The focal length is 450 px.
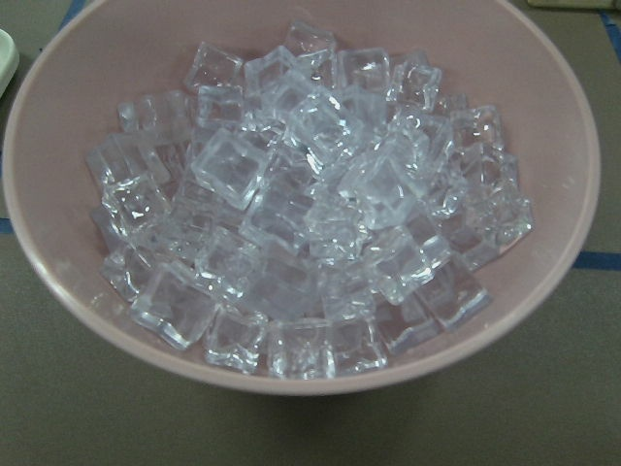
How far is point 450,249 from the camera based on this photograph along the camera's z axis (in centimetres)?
18.1

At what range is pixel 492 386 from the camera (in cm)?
20.8

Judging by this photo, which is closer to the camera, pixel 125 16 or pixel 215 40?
pixel 125 16

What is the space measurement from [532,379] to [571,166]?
4.06 inches

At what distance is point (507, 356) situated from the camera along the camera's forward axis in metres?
0.214

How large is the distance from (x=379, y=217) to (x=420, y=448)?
101mm

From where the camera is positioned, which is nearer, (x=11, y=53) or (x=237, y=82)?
(x=237, y=82)

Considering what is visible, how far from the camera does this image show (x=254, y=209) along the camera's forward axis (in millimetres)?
188

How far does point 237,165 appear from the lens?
0.197m

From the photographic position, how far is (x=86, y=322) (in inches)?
4.67

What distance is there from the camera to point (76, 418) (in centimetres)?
19.8

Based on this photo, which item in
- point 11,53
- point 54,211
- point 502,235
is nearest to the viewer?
point 54,211

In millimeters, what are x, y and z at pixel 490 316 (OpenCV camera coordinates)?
(54, 24, 136)

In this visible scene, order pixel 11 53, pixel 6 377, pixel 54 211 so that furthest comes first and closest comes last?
pixel 11 53 > pixel 6 377 > pixel 54 211

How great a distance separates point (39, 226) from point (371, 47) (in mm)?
174

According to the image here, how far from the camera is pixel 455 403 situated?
0.204 meters

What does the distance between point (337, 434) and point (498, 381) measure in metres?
0.079

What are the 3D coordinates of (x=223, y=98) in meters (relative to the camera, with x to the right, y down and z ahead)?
(-0.042, -0.065, 0.216)

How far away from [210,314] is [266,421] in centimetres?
6.6

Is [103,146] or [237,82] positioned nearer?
[103,146]

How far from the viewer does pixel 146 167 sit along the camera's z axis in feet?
0.630

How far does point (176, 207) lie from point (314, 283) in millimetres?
66

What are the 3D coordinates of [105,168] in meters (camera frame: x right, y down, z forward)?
(-0.084, -0.028, 0.185)
